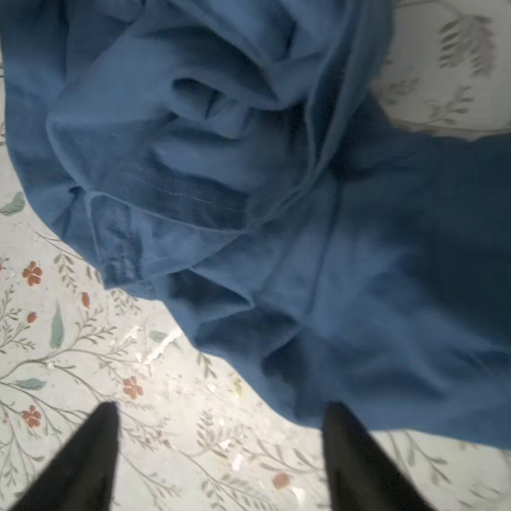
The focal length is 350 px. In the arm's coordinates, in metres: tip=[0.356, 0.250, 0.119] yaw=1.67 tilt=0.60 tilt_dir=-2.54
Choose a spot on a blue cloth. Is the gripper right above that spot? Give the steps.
Blue cloth: pixel (496, 288)
Where the gripper would land: (273, 337)
Gap right in the image ~ 0.096 m
Gap up in the image ~ 0.027 m
Image right, in the arm's axes = (cos(yaw), sin(yaw)) = (cos(1.67), sin(1.67)) = (-0.099, 0.995)
Image up, in the arm's axes = (-sin(yaw), cos(yaw)) = (-0.995, -0.099)
Move = gap right * image right + gap up * image up = 0.096 * (-0.099, 0.995) + 0.027 * (-0.995, -0.099) = (-0.036, 0.093) m
Target = tip + move = (0.356, 0.250) + (-0.036, 0.093) = (0.320, 0.343) m
Distance to move = sqrt((-0.036)**2 + 0.093**2) = 0.100 m
Lined up (within 0.02 m)? 0.100 >= 0.02, so no
